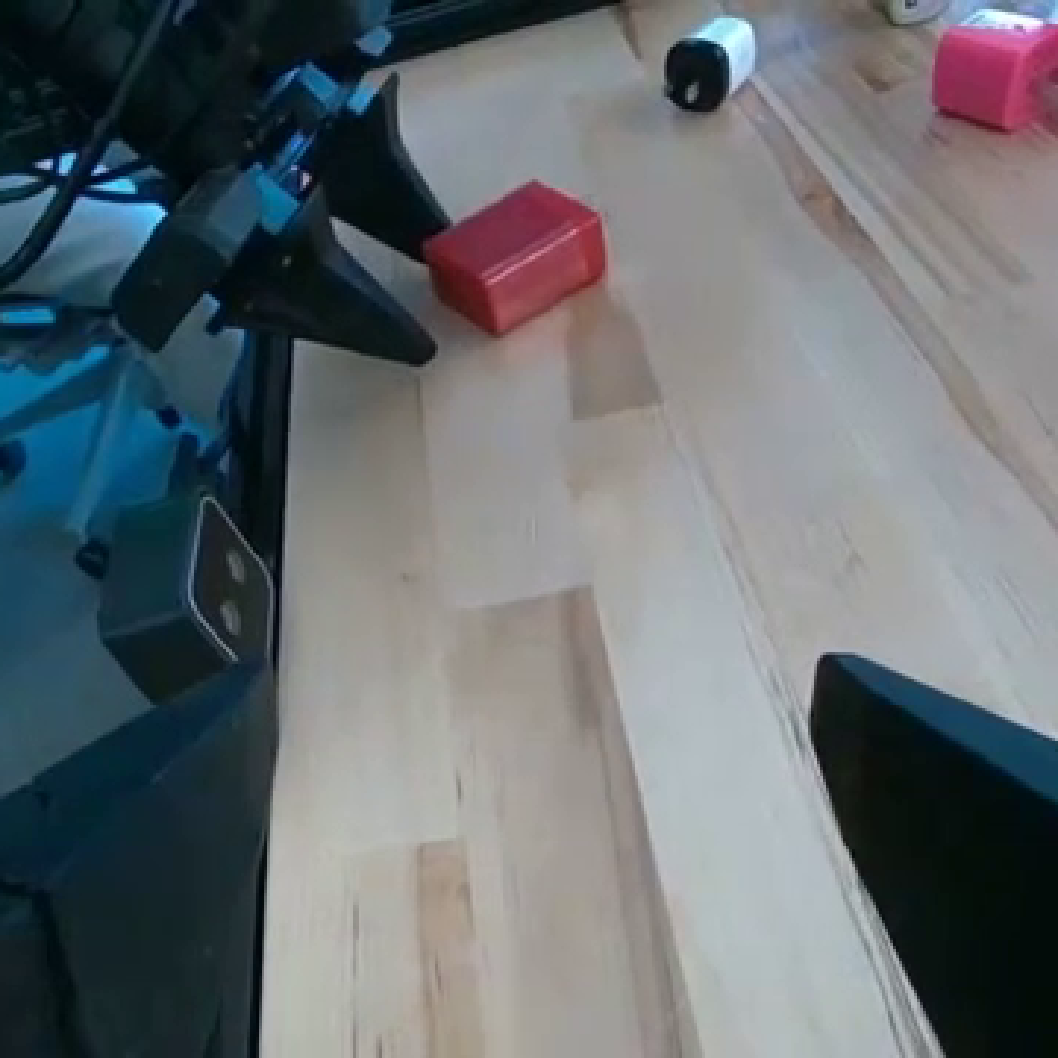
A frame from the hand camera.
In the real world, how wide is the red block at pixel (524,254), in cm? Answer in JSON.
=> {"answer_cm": 6.6}
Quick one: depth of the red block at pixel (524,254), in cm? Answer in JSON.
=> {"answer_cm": 35.7}
